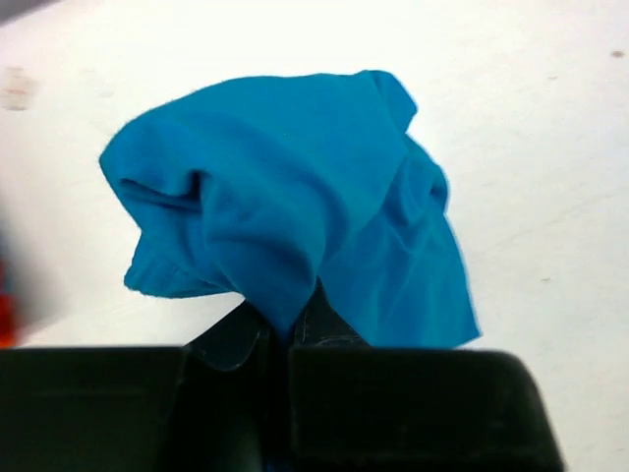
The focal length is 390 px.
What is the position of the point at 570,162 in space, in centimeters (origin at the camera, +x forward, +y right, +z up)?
(30.2, 20.8, 6.1)

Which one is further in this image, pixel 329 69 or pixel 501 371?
pixel 329 69

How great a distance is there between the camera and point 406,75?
0.301m

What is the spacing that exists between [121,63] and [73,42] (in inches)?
1.61

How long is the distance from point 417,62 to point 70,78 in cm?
27.1

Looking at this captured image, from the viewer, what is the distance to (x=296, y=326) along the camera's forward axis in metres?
0.095

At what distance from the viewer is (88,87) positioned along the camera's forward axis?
29.7cm

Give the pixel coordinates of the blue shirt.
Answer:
(295, 216)

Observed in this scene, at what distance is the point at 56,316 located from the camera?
29.5 cm

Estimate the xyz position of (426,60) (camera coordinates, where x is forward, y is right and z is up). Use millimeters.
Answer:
(301, 94, 141)

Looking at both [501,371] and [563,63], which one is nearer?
[501,371]

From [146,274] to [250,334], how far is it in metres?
0.074

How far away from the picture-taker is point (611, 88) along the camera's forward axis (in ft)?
0.994

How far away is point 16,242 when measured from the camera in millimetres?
295

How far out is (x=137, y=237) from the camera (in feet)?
0.973

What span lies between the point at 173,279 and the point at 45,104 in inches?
9.78

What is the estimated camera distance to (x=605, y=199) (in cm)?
30.2

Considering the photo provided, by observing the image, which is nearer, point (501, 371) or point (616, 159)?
point (501, 371)
